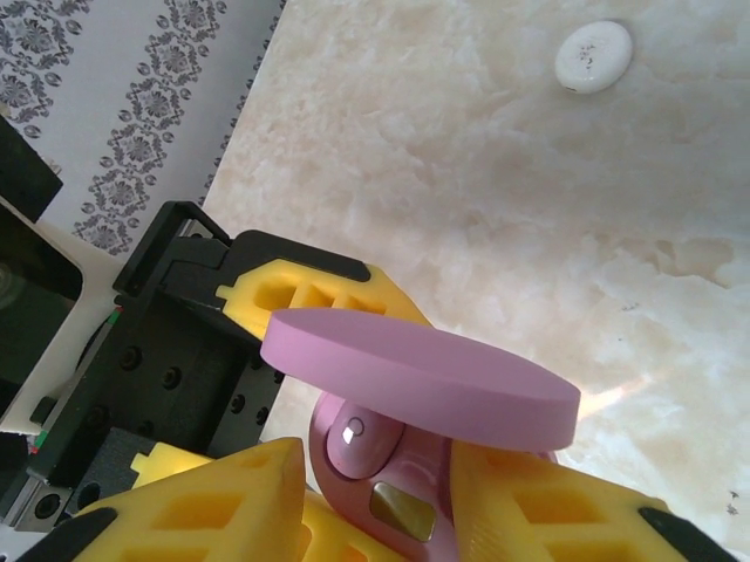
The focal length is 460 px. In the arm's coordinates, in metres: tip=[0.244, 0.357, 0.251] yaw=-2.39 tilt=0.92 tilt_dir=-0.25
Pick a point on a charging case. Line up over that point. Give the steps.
Charging case: pixel (422, 381)
Going straight down, the gripper lands at: (399, 457)
Gap right in the image ~ 0.024 m
Gap up in the image ~ 0.013 m
Image right, in the arm's axes = (cos(yaw), sin(yaw)) = (cos(-2.39), sin(-2.39)) = (-0.731, -0.683)
Image up, in the arm's axes = (-sin(yaw), cos(yaw)) = (0.683, -0.731)
Move = gap right * image right + gap up * image up = 0.024 * (-0.731, -0.683) + 0.013 * (0.683, -0.731) = (-0.009, -0.026) m
Target = tip + move = (0.244, 0.357) + (-0.009, -0.026) = (0.235, 0.331) m
Distance to move = sqrt((-0.009)**2 + (-0.026)**2) = 0.028 m
Lined up to begin with (within 0.02 m)? 0.028 >= 0.02, so no
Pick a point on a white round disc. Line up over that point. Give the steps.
White round disc: pixel (594, 55)
Going straight down, the gripper lands at: (399, 457)
Gap right in the image ~ 0.032 m
Gap up in the image ~ 0.245 m
Image right, in the arm's axes = (cos(yaw), sin(yaw)) = (cos(-2.39), sin(-2.39)) = (-0.731, -0.683)
Image up, in the arm's axes = (-sin(yaw), cos(yaw)) = (0.683, -0.731)
Move = gap right * image right + gap up * image up = 0.032 * (-0.731, -0.683) + 0.245 * (0.683, -0.731) = (0.144, -0.201) m
Target = tip + move = (0.244, 0.357) + (0.144, -0.201) = (0.388, 0.156) m
Distance to move = sqrt(0.144**2 + (-0.201)**2) = 0.247 m
Lined up to begin with (within 0.02 m)? 0.247 >= 0.02, so no
